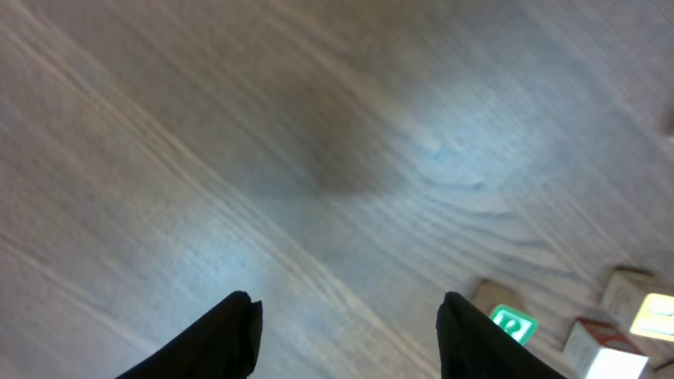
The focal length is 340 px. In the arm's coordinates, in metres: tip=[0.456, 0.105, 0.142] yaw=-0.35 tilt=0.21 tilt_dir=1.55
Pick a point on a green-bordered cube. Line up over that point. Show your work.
Green-bordered cube: at (518, 324)
Going straight down, the gripper lands at: (351, 185)
Error right in the image: about 0.111 m
Error up in the image: about -0.082 m
Image right, in the arm's axes = (cos(yaw), sin(yaw)) = (cos(-0.35), sin(-0.35)) = (0.939, -0.343)
Image up, in the arm's axes = (-sin(yaw), cos(yaw)) = (0.343, 0.939)
Move = error right * image right + error up * image up = 0.111 * (0.939, -0.343) + (-0.082) * (0.343, 0.939) = (0.076, -0.115) m
Goal = tip + move = (0.456, 0.105) + (0.076, -0.115) = (0.532, -0.010) m
Distance to move = sqrt(0.076^2 + (-0.115)^2) = 0.138 m
Already lined up (within 0.02 m)? 0.138 >= 0.02, so no
